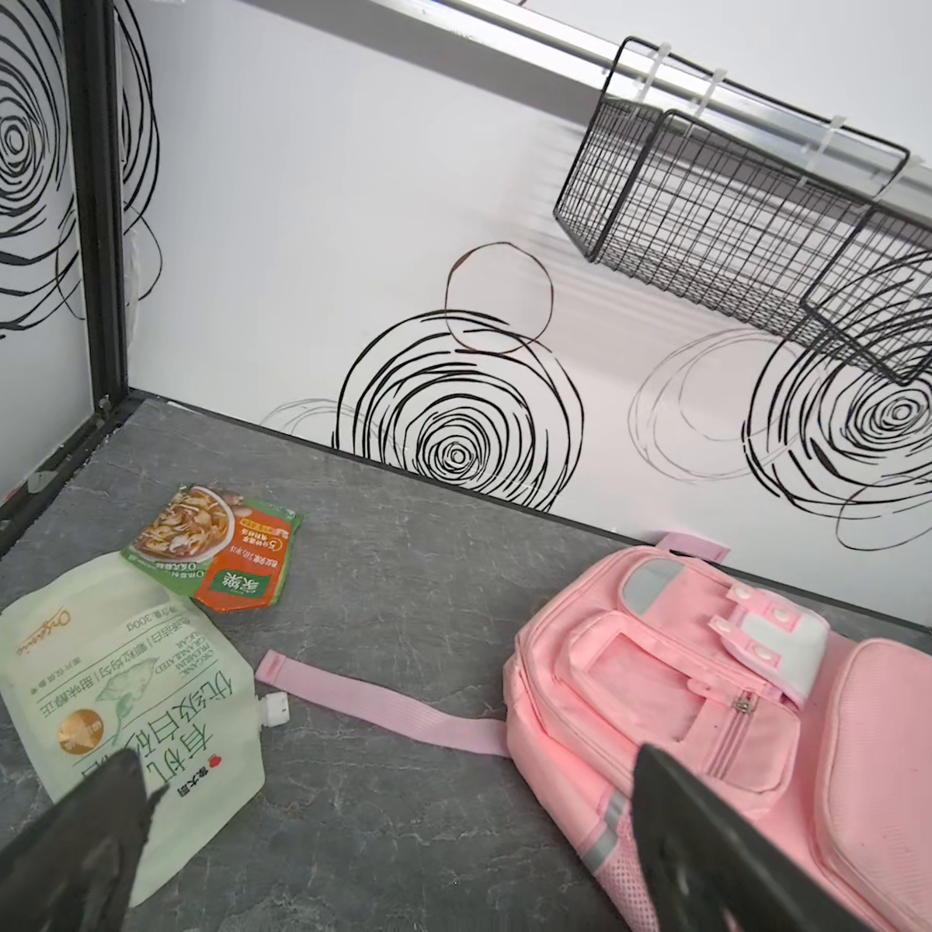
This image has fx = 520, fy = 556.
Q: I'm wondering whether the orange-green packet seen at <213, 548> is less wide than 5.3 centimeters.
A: no
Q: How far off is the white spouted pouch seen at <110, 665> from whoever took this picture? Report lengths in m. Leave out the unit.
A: 0.363
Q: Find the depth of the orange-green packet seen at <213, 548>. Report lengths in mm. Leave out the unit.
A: 455
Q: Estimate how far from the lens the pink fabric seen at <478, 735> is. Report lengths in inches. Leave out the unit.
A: 16.5
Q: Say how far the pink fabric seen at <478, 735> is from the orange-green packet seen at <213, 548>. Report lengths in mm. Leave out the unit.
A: 265
